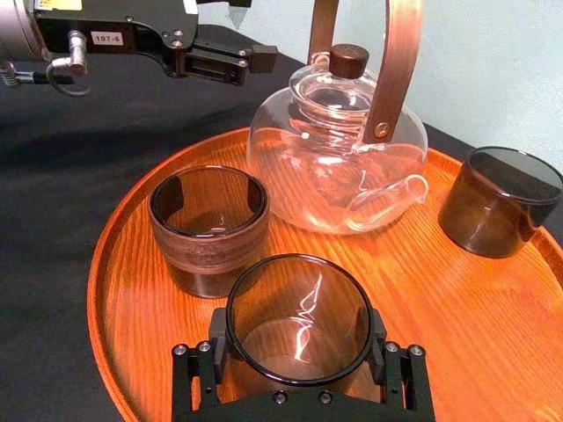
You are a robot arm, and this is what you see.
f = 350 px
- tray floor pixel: (492, 316)
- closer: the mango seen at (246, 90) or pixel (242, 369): Not in this picture
